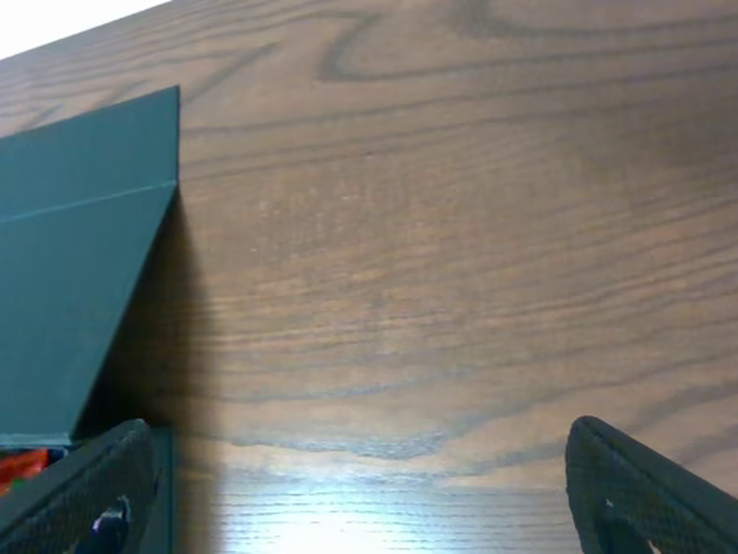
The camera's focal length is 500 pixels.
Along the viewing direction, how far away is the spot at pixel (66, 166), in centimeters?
38.6 centimeters
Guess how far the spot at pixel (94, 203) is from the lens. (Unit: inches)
14.5 inches
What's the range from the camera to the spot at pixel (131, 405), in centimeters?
33.3 centimeters
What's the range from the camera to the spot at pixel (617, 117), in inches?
10.5 inches
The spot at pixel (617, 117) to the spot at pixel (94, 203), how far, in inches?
14.0 inches
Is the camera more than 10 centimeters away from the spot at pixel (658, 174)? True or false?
True
